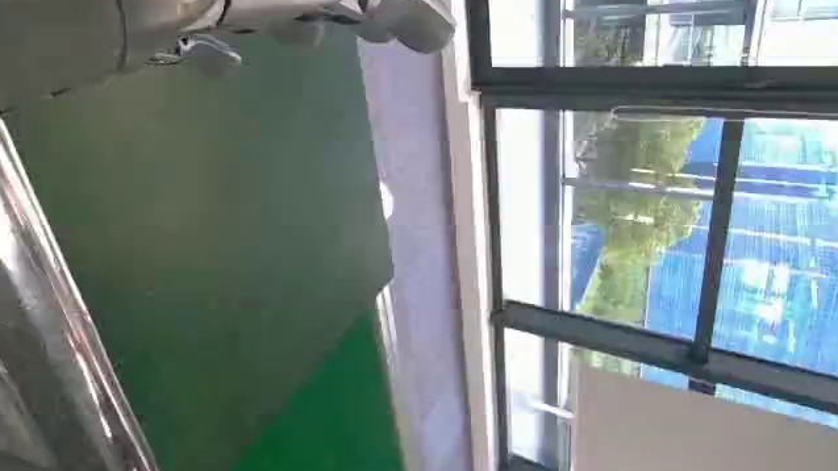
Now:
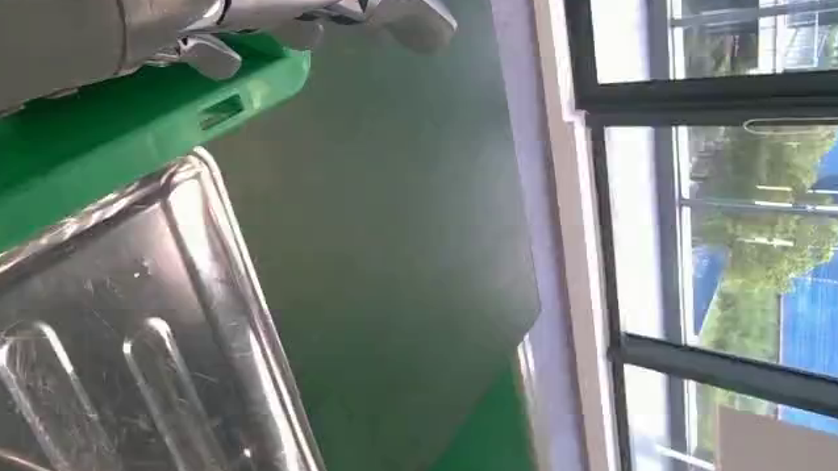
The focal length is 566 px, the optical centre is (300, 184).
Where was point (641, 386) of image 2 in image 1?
[520, 348]
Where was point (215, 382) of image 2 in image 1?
[6, 325]
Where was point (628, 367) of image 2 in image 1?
[508, 331]
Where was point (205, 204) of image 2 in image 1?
out of view
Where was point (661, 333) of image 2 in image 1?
[541, 300]
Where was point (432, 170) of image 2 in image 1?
[281, 139]
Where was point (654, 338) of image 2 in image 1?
[533, 305]
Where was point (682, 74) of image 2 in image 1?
[571, 62]
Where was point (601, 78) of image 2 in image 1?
[495, 61]
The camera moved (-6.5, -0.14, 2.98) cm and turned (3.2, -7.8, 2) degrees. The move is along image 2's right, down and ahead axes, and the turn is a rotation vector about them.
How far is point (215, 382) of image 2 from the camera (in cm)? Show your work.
Match in image 1: (6, 325)
Lens distortion: small
Without the rotation = (6, 325) rotated by (-3.2, 7.8, -2) degrees = (100, 358)
Parallax in x = 100 - 215 = -115 px
Pixels from centre = 100 - 300 = -200 px
Depth = (focal length · move right - pixels from centre · move ahead) / parallax = (566 · (-6.5) - (-200) · 2.98) / (-115) = (-3679 - (-596)) / (-115) = -3083 / (-115) = 26.8 cm
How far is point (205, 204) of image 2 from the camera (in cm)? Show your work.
Match in image 1: out of view, so can't triangulate
Depth ≈ 24.5 cm
